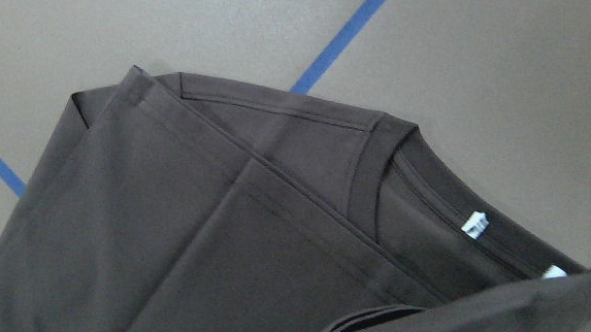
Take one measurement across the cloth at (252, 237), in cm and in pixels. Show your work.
Physical size: about 34.6 cm
Edges: (1, 237), (535, 237)
Size in the image = 535 - 1 = 534 px
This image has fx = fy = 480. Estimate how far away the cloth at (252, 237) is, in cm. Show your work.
Depth = focal length * physical size / size in the image = 480 * 34.6 / 534 = 31.1 cm
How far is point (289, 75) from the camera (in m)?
0.304
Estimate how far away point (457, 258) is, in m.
0.272
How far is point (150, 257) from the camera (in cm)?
31.4
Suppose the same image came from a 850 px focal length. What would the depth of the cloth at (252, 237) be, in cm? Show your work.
Depth = focal length * physical size / size in the image = 850 * 34.6 / 534 = 55.1 cm
